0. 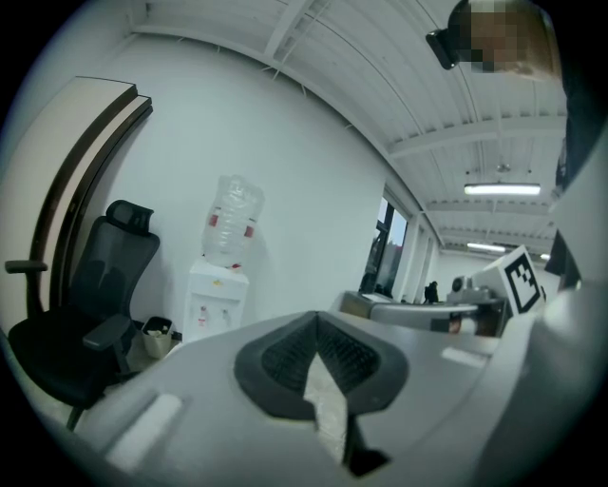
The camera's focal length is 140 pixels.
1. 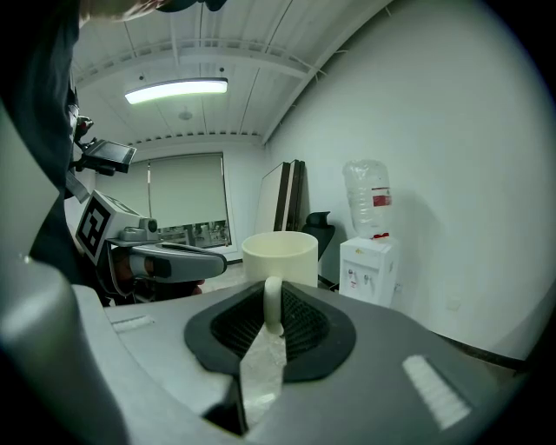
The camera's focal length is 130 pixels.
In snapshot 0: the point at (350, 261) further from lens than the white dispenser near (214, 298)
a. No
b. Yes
b
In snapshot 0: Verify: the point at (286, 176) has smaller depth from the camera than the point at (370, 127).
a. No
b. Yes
b
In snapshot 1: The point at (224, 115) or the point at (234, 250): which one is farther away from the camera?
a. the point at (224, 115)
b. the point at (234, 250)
b
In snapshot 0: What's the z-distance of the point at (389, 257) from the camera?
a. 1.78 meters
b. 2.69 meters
b
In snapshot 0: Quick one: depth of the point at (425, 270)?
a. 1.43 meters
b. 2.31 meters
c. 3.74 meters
c
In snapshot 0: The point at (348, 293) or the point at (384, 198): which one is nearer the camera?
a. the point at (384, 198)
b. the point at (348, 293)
b
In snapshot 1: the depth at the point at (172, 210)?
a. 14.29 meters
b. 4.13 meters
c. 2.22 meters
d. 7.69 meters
c
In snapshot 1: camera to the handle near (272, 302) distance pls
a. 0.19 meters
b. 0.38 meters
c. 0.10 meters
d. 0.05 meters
c
